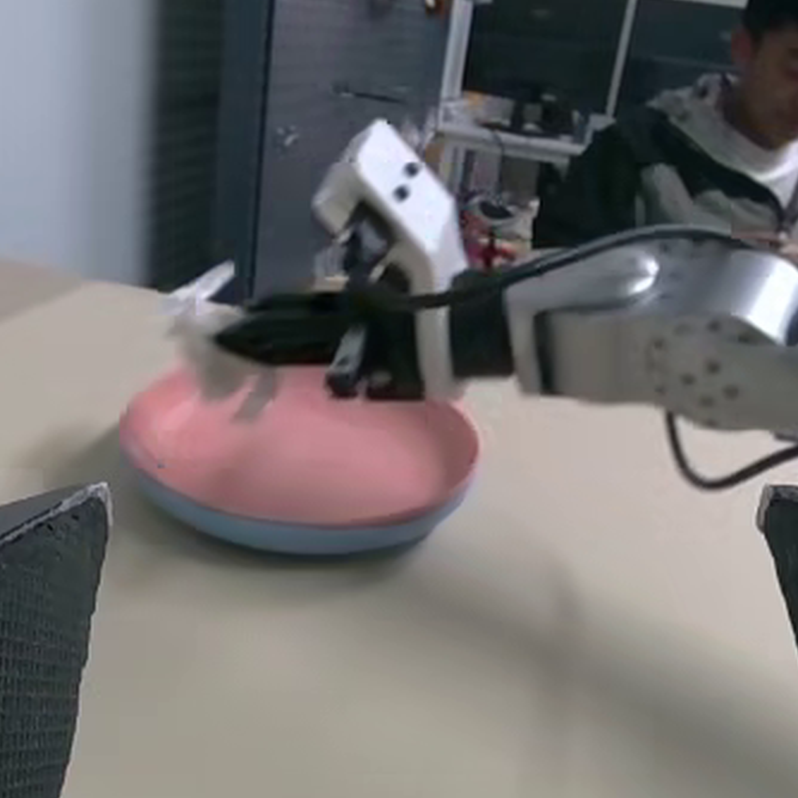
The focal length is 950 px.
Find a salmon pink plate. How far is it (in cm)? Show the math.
Pixel: (318, 471)
Edge pixels: (130, 461), (476, 461)
Size in the image = 476 - 130 = 346 px
Physical size ≈ 17.9 cm
Distance = focal length * physical size / size in the image = 950 * 17.9 / 346 = 49.1 cm
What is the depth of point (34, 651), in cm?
8.1
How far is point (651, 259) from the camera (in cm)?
36.0
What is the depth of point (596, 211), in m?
1.320
